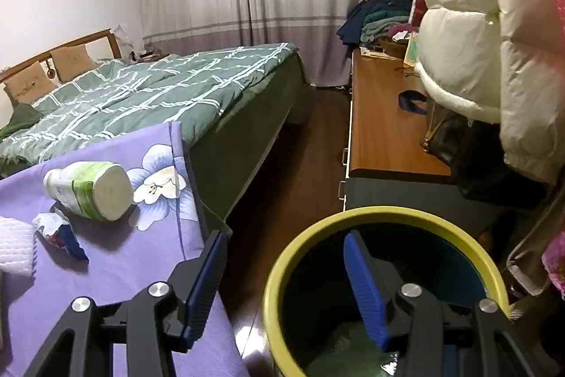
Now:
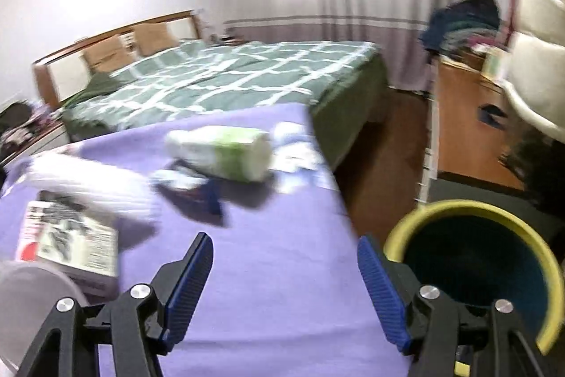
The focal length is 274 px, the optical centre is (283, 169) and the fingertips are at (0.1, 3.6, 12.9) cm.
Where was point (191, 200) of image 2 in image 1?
[57, 247]
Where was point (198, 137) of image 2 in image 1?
[63, 177]
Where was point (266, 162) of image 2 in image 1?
[129, 195]
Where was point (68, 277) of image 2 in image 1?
out of view
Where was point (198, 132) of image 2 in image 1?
[65, 171]
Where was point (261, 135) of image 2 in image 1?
[113, 169]
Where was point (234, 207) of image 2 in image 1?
[96, 250]
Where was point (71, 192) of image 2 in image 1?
out of view
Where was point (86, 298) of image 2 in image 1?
out of view
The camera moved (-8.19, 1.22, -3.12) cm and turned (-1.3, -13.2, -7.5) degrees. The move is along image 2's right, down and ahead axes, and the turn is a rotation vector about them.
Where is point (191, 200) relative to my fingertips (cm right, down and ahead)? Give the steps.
In image 1: (57, 247)
Lens distortion: too large to triangulate
Depth by eye ≈ 28.3 cm
Right of the camera ≈ -9.9 cm
Down from the camera ≈ 3.4 cm
From the fingertips = (right, down, depth) − fingertips = (-9.9, 3.4, 28.3) − (0.1, 3.6, 12.9) = (-10.0, -0.2, 15.4) cm
Would closing now pinch that exact spot? no
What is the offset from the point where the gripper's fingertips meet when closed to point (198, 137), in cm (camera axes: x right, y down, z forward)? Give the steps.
In image 1: (63, 177)
Lens distortion: too large to triangulate
Depth by eye ≈ 30.1 cm
Right of the camera ≈ -9.7 cm
Down from the camera ≈ -3.6 cm
From the fingertips = (right, down, depth) − fingertips = (-9.7, -3.6, 30.1) − (0.1, 3.6, 12.9) = (-9.8, -7.2, 17.2) cm
Would closing now pinch that exact spot? no
